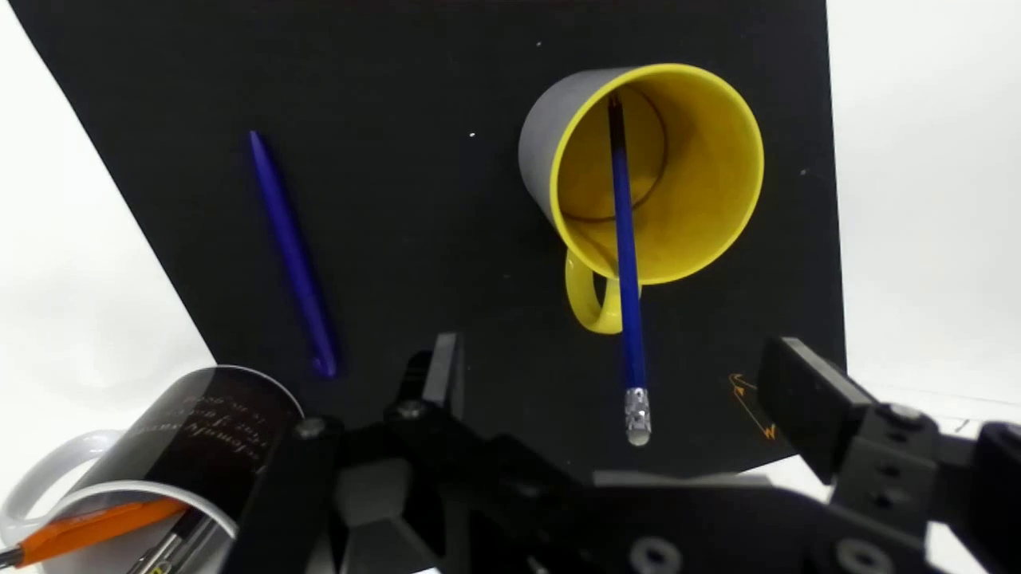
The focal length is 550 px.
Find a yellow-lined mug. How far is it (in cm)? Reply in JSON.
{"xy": [692, 138], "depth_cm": 24.8}
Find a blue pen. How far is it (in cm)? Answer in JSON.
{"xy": [285, 229], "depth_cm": 28.3}
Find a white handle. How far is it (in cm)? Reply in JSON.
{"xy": [86, 447], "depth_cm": 30.3}
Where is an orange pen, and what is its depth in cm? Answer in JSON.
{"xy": [72, 532], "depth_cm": 23.1}
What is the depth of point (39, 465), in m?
0.28
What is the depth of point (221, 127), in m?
0.27
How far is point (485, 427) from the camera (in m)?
0.35
